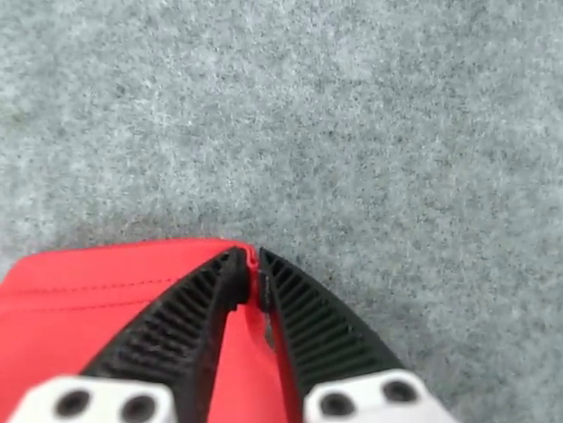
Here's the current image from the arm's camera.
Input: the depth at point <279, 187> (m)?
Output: about 0.145 m
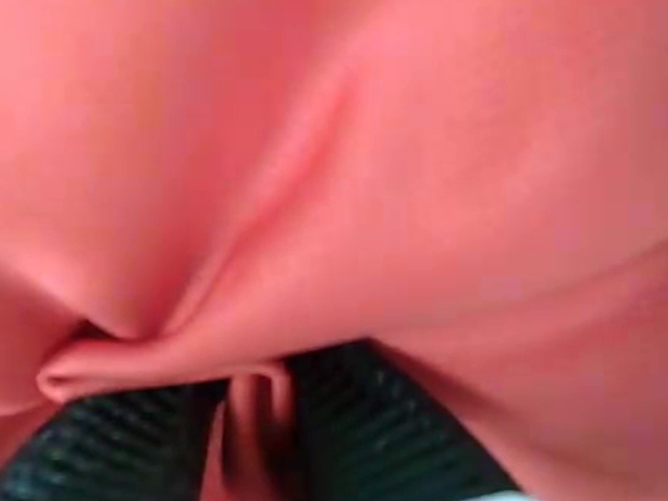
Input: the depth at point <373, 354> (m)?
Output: about 0.107 m
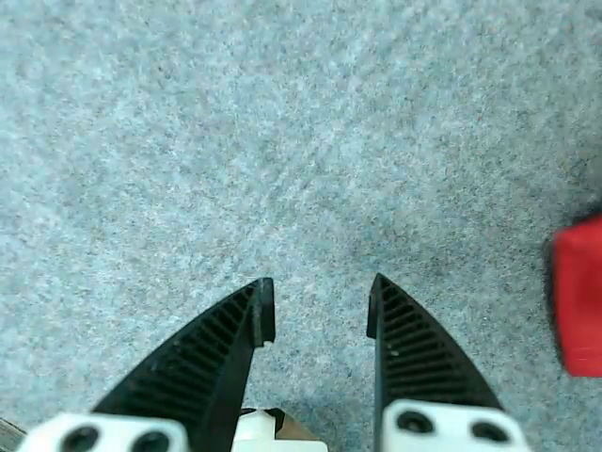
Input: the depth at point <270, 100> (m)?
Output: about 0.165 m
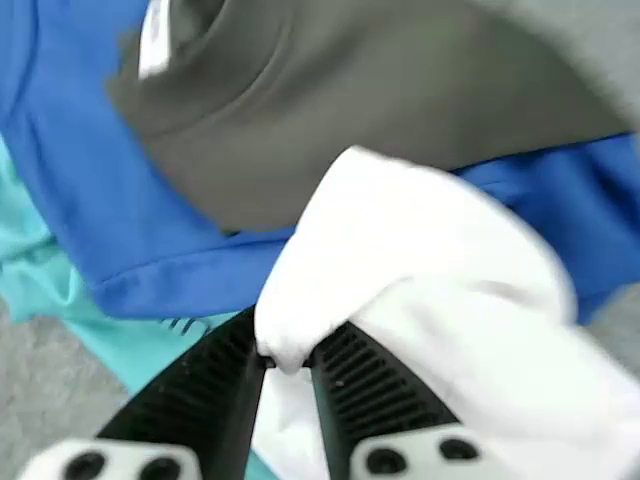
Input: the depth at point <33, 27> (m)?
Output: about 0.187 m
